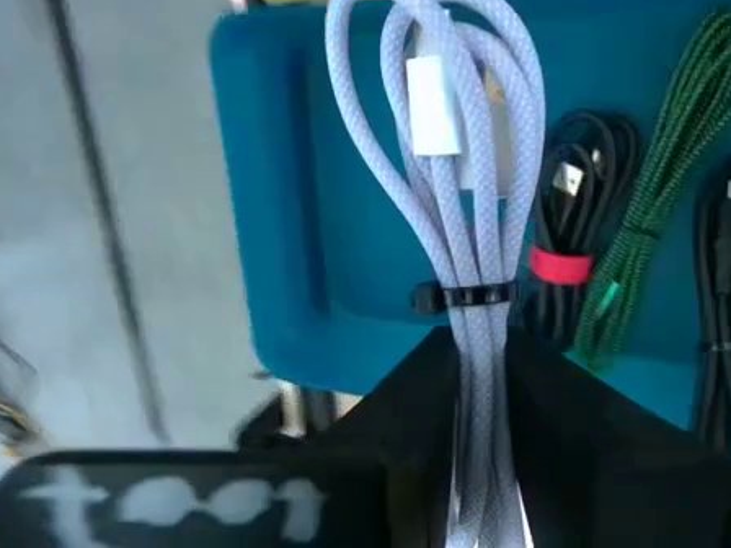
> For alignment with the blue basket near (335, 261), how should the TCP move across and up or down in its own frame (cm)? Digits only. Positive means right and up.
[-8, -6]
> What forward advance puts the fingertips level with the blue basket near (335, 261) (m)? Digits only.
0.23
